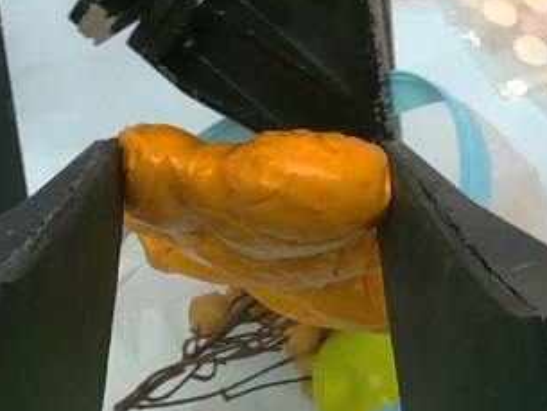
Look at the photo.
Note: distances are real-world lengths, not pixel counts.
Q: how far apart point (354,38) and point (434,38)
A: That's roughly 492 mm.
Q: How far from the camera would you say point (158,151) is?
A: The depth is 138 mm.
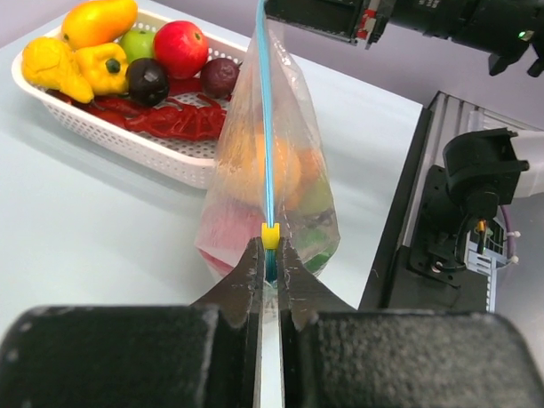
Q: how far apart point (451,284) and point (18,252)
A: That's roughly 516 mm.
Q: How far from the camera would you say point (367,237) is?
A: The depth is 463 mm.
